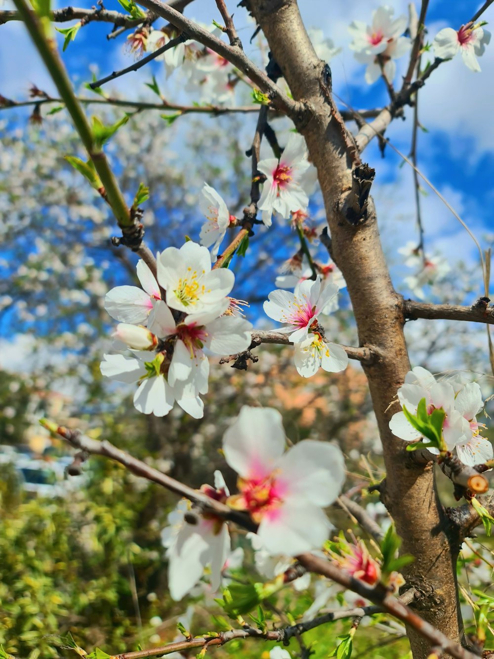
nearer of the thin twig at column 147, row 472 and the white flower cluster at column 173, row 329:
thin twig
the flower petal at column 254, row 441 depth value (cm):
15.6
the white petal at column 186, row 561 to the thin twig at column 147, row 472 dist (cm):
2.9
